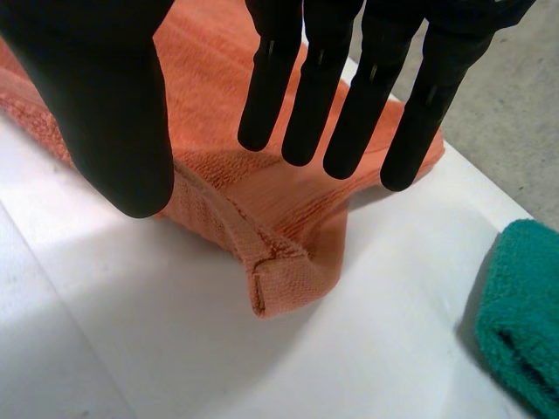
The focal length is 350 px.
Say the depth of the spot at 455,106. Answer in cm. I'd estimate 50.9cm.
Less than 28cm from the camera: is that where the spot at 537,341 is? yes
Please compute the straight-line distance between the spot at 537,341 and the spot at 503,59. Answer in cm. About 43.5cm apart.
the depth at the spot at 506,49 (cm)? Maybe 45.5cm.
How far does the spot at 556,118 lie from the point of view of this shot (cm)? Maybe 44.5cm.
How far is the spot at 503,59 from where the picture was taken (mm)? Looks like 461mm.
